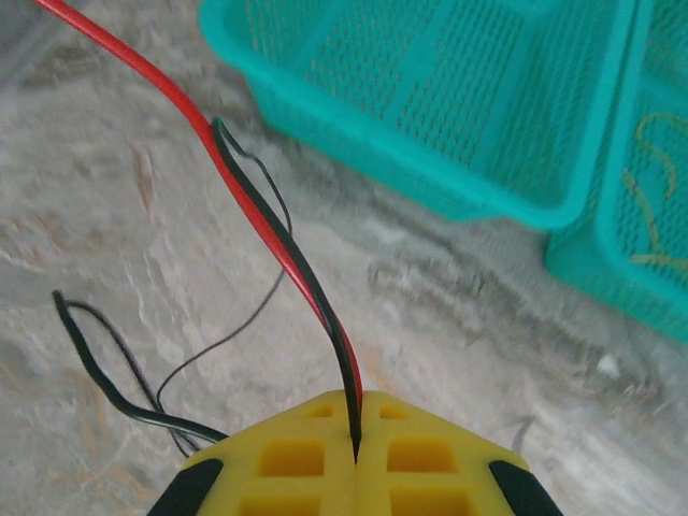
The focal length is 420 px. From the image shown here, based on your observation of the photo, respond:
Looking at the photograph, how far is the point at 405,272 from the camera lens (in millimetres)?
338

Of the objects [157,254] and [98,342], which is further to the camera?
[157,254]

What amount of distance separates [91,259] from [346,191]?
0.192 m

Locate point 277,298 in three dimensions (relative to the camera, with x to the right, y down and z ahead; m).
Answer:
(-0.052, 0.029, 0.308)

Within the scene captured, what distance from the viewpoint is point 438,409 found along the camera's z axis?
0.314m

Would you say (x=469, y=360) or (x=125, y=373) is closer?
(x=125, y=373)

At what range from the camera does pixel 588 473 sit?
32.7 centimetres

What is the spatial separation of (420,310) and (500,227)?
0.110 m

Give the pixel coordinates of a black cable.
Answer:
(347, 371)

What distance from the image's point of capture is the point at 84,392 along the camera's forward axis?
263 mm

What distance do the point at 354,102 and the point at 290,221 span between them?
125 mm

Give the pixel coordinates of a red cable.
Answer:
(167, 86)

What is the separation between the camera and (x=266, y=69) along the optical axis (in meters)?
0.236

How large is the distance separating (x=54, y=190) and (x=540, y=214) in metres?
0.325

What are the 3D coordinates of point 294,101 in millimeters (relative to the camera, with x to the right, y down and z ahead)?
(-32, -90, 241)

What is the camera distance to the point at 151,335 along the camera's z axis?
28.1 cm

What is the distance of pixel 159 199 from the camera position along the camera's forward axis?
1.010ft

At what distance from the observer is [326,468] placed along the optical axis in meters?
0.062
